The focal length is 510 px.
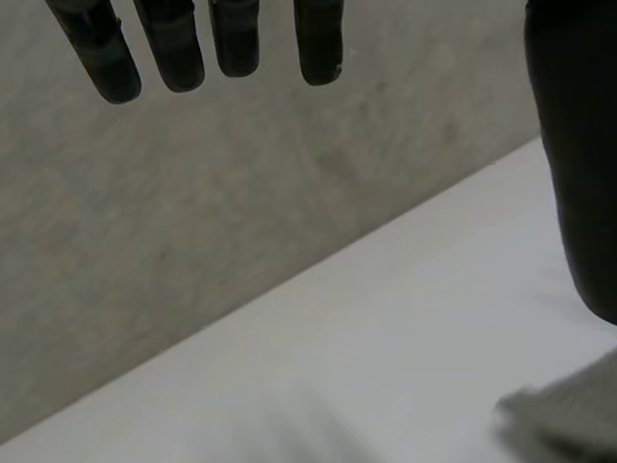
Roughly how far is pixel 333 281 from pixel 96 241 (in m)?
0.265

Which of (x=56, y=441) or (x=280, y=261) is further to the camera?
(x=280, y=261)

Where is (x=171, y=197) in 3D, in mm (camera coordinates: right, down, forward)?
(-157, -39, 589)

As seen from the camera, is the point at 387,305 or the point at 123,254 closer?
the point at 387,305

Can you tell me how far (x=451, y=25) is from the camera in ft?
2.278

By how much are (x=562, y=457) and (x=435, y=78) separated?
0.573m

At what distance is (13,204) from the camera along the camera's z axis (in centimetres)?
53.6

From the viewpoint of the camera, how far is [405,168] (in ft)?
2.265

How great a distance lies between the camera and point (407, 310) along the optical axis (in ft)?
1.383

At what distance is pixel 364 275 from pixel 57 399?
36.5 centimetres

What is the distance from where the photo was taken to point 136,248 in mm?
581

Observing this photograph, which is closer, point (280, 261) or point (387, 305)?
point (387, 305)

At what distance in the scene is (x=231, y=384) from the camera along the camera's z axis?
440 millimetres

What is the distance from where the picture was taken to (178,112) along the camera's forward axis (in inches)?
22.97

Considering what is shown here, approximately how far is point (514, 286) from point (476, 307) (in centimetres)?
3.4

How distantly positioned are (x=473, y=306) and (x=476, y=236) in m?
0.143

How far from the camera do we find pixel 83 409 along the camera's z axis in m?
0.542

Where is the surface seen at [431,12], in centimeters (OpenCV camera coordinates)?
(16.9, -30.0, 68.2)

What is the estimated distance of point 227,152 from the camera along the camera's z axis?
607 millimetres

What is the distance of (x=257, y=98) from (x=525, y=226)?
34.0cm

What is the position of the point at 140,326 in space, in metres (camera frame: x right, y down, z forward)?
(-0.193, 0.110, 0.591)
